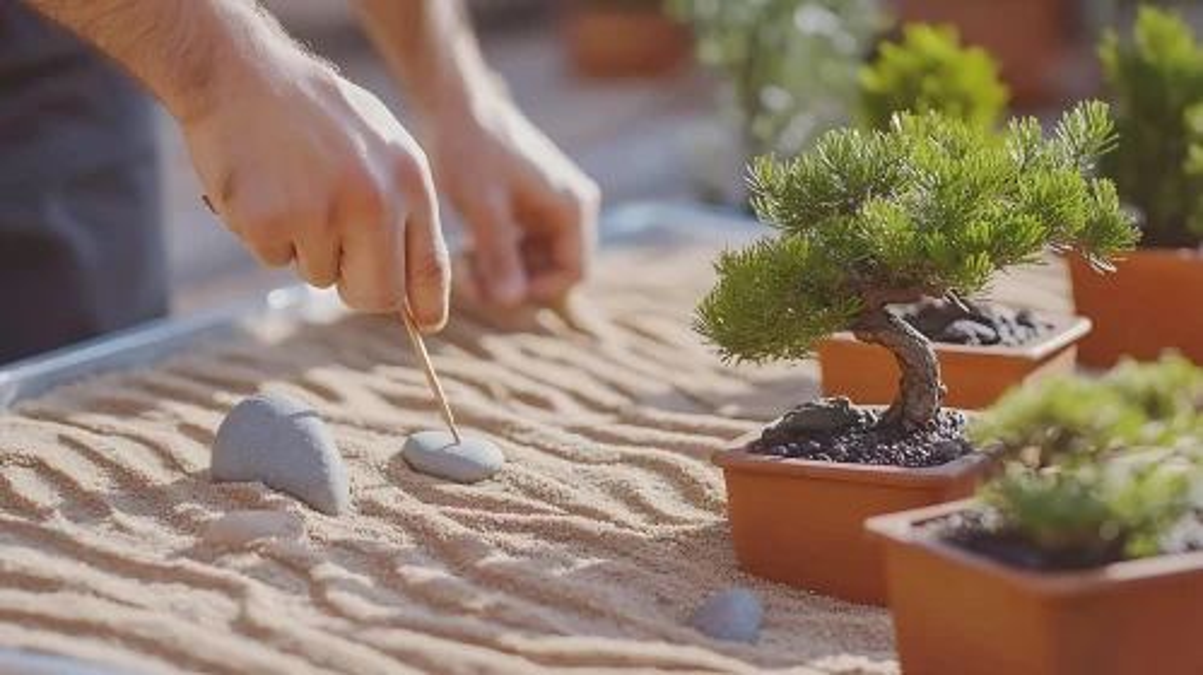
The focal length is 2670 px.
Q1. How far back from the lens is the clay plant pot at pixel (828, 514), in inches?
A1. 38.6

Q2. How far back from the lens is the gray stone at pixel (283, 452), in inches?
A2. 41.9

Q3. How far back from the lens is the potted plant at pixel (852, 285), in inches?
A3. 39.2

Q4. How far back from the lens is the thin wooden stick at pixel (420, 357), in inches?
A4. 45.1

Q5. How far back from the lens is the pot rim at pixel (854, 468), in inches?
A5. 38.1

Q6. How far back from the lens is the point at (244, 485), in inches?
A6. 41.8

